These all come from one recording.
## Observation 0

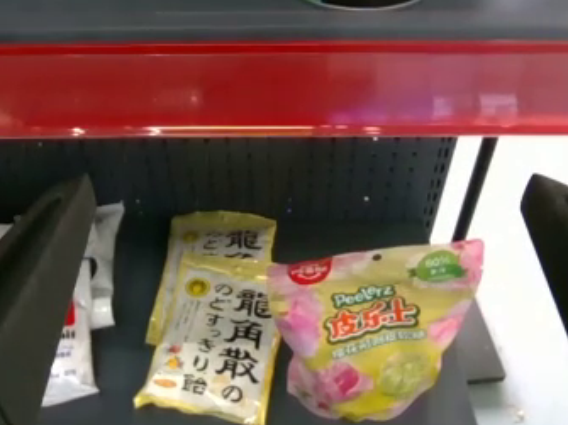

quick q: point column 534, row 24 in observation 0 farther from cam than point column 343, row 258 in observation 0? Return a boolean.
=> False
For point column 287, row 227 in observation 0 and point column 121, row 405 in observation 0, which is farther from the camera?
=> Point column 287, row 227 in observation 0
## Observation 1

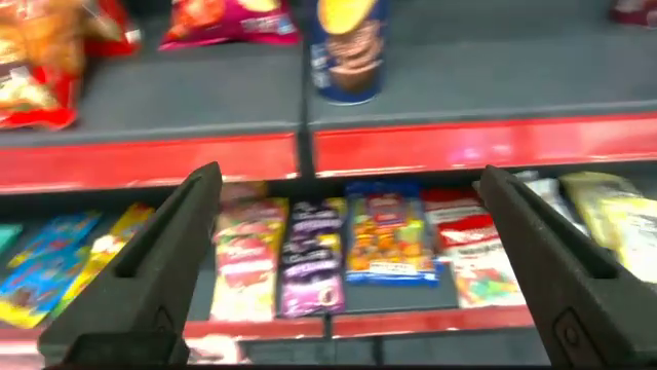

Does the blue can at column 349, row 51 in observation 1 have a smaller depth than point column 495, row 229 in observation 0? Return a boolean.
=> True
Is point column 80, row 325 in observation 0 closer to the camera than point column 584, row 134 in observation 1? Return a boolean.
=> False
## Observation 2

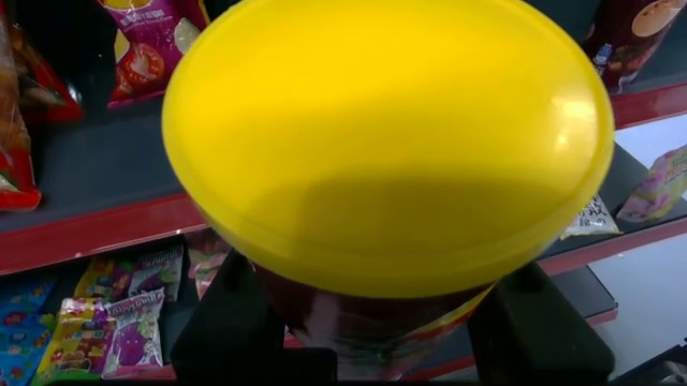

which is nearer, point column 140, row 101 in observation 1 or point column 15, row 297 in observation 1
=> Point column 140, row 101 in observation 1
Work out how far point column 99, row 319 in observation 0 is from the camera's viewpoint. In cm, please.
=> Around 61.1 cm
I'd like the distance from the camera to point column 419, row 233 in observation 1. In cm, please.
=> Around 65.4 cm
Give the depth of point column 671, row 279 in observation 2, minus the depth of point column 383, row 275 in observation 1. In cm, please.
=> 61.5 cm
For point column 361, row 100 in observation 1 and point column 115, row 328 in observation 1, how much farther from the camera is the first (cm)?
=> Around 23.4 cm
